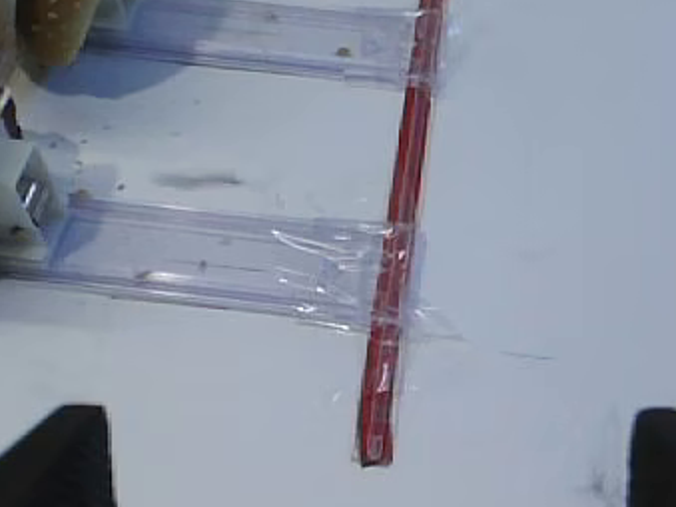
The camera sees the spot at pixel (417, 164) at a depth of 36.0cm.
The picture puts the spot at pixel (262, 306) at a depth of 32.7cm.
The camera's distance to the spot at pixel (206, 338) comes out to 32.1cm.
The distance from the camera to the spot at pixel (90, 166) is 36.1cm.
